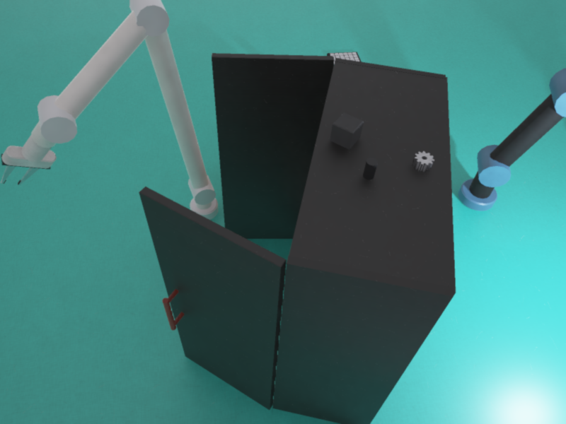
Q: what is distance of the cap at [370, 168] to the camera
A: Depth: 0.683 m.
Q: the gear at [422, 162] or the point at [85, 403] nearer to camera
A: The gear at [422, 162] sits closer.
Q: Check whether the distance from the camera to the point at [455, 21] exceeds 3 m. Return a boolean.
A: False
